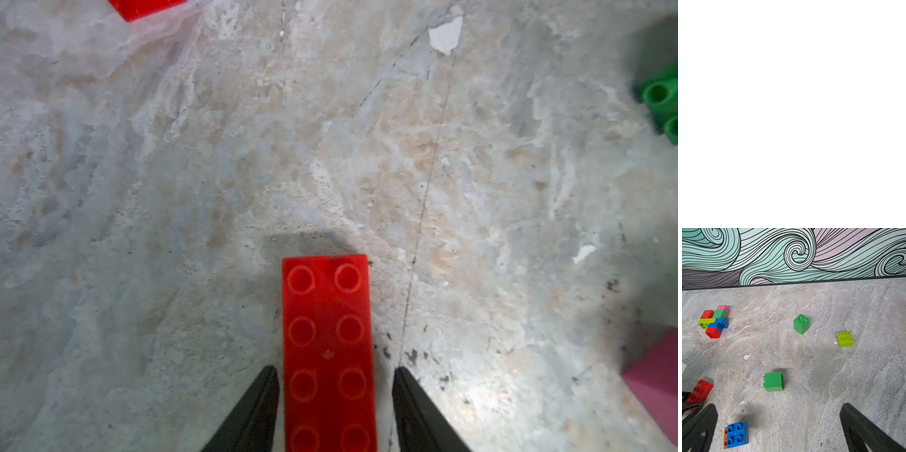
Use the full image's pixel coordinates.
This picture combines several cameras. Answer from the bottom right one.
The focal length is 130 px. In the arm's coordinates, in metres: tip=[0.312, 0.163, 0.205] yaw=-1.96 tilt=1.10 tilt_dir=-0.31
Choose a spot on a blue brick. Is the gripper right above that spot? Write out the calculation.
Blue brick: pixel (737, 434)
Going straight down, the gripper lands at: (792, 427)
Offset right in the picture ≈ -0.094 m
Offset up in the picture ≈ -0.013 m
Picture right, in the arm's axes = (cos(yaw), sin(yaw)) = (cos(-1.96), sin(-1.96)) = (-0.379, -0.925)
Picture up, in the arm's axes = (-sin(yaw), cos(yaw)) = (0.925, -0.379)
Move = offset right * picture right + offset up * picture up = -0.094 * (-0.379, -0.925) + (-0.013) * (0.925, -0.379) = (0.024, 0.092) m
Target = tip + move = (0.312, 0.163) + (0.024, 0.092) = (0.336, 0.255) m
Distance to move = sqrt(0.024^2 + 0.092^2) = 0.095 m
Lined up (within 0.02 m)? 0.095 >= 0.02, so no
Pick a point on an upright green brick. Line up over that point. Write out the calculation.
Upright green brick: pixel (801, 324)
Going straight down, the gripper lands at: (792, 427)
Offset right in the picture ≈ 0.043 m
Offset up in the picture ≈ 0.220 m
Picture right, in the arm's axes = (cos(yaw), sin(yaw)) = (cos(-1.96), sin(-1.96)) = (-0.379, -0.925)
Picture up, in the arm's axes = (-sin(yaw), cos(yaw)) = (0.925, -0.379)
Move = offset right * picture right + offset up * picture up = 0.043 * (-0.379, -0.925) + 0.220 * (0.925, -0.379) = (0.187, -0.123) m
Target = tip + move = (0.312, 0.163) + (0.187, -0.123) = (0.499, 0.040) m
Distance to move = sqrt(0.187^2 + (-0.123)^2) = 0.224 m
Lined up before moving (within 0.02 m)? 0.224 >= 0.02, so no
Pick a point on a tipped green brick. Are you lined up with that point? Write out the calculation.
Tipped green brick: pixel (773, 382)
Going straight down, the gripper lands at: (792, 427)
Offset right in the picture ≈ -0.035 m
Offset up in the picture ≈ 0.078 m
Picture right, in the arm's axes = (cos(yaw), sin(yaw)) = (cos(-1.96), sin(-1.96)) = (-0.379, -0.925)
Picture up, in the arm's axes = (-sin(yaw), cos(yaw)) = (0.925, -0.379)
Move = offset right * picture right + offset up * picture up = -0.035 * (-0.379, -0.925) + 0.078 * (0.925, -0.379) = (0.085, 0.003) m
Target = tip + move = (0.312, 0.163) + (0.085, 0.003) = (0.397, 0.166) m
Distance to move = sqrt(0.085^2 + 0.003^2) = 0.085 m
Lined up (within 0.02 m)? 0.085 >= 0.02, so no
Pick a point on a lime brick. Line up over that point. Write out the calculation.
Lime brick: pixel (844, 338)
Going straight down, the gripper lands at: (792, 427)
Offset right in the picture ≈ 0.147 m
Offset up in the picture ≈ 0.175 m
Picture right, in the arm's axes = (cos(yaw), sin(yaw)) = (cos(-1.96), sin(-1.96)) = (-0.379, -0.925)
Picture up, in the arm's axes = (-sin(yaw), cos(yaw)) = (0.925, -0.379)
Move = offset right * picture right + offset up * picture up = 0.147 * (-0.379, -0.925) + 0.175 * (0.925, -0.379) = (0.106, -0.202) m
Target = tip + move = (0.312, 0.163) + (0.106, -0.202) = (0.418, -0.039) m
Distance to move = sqrt(0.106^2 + (-0.202)^2) = 0.228 m
Lined up before moving (within 0.02 m)? 0.228 >= 0.02, so no
